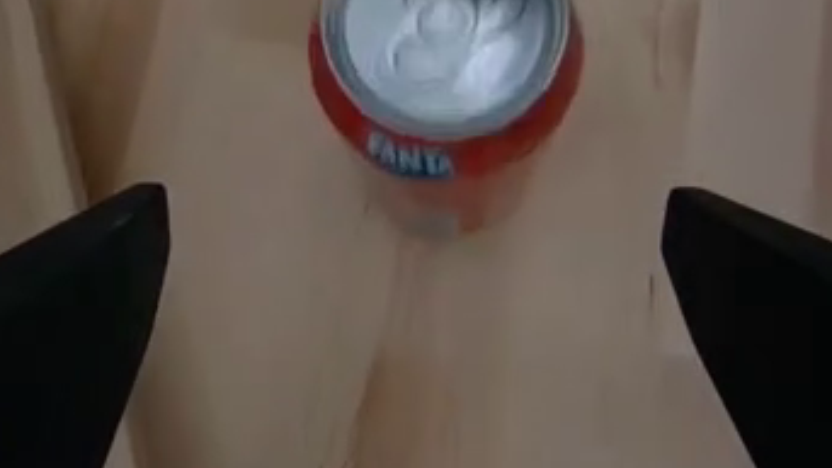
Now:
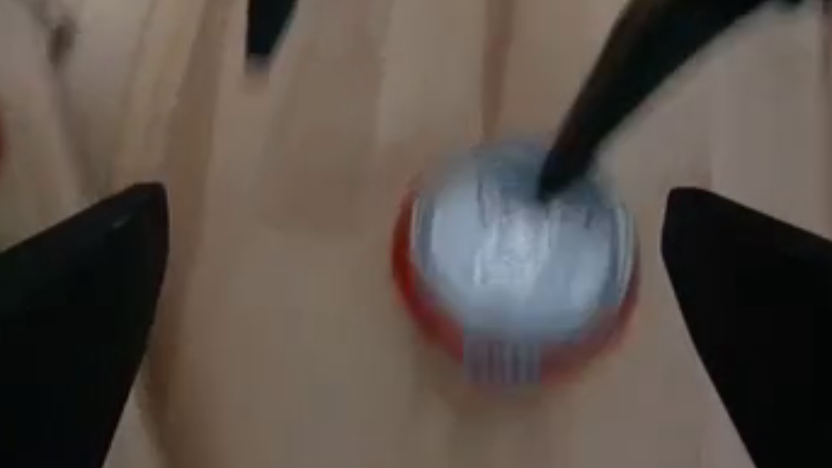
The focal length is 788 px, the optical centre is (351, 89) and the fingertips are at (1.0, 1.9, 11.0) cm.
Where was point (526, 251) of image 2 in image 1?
[450, 37]
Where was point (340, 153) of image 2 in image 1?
out of view
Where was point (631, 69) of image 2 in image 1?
out of view
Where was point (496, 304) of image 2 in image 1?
[413, 98]
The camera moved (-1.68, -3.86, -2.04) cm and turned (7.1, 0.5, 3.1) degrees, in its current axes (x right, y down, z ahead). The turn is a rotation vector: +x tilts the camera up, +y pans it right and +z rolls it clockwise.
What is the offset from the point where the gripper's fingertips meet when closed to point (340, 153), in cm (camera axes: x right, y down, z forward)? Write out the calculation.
In image 1: out of view, so can't triangulate
Depth ≈ 34.7 cm
Right of the camera = (x - centre x) · depth / focal length = (340 - 351) · 34.7 / 788 = -0.5 cm
Down from the camera = (y - centre y) · depth / focal length = (153 - 89) · 34.7 / 788 = 2.8 cm
Offset = (right, down, depth) - fingertips = (-0.5, 2.8, 34.7) - (1.0, 1.9, 11.0) = (-1.5, 0.9, 23.7) cm
Between the fingers? no
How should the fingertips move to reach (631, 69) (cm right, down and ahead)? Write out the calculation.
In image 1: out of view, so can't triangulate
Depth ≈ 19.2 cm
Right of the camera = (x - centre x) · depth / focal length = (631 - 351) · 19.2 / 788 = 6.8 cm
Down from the camera = (y - centre y) · depth / focal length = (69 - 89) · 19.2 / 788 = -0.5 cm
Offset = (right, down, depth) - fingertips = (6.8, -0.5, 19.2) - (1.0, 1.9, 11.0) = (5.8, -2.4, 8.2) cm
Between the fingers? no
